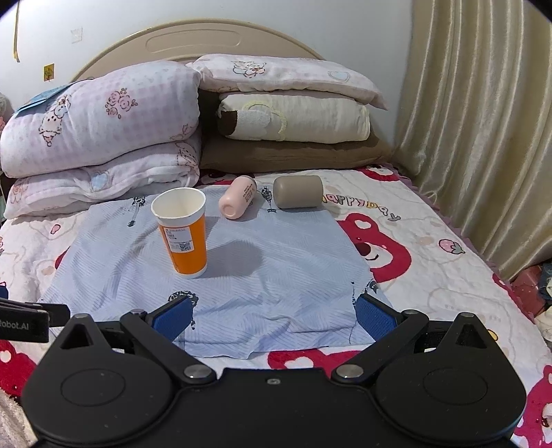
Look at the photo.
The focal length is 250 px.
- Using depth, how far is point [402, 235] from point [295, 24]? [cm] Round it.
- Roughly 103 centimeters
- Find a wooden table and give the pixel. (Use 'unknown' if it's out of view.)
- unknown
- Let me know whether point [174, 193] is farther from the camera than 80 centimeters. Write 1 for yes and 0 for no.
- 0
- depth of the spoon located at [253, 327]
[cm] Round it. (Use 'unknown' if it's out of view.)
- unknown
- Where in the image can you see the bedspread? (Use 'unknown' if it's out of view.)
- [431, 241]
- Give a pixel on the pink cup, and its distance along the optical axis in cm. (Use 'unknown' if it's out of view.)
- [238, 196], 54 centimeters
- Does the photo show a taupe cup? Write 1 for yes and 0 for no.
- 1
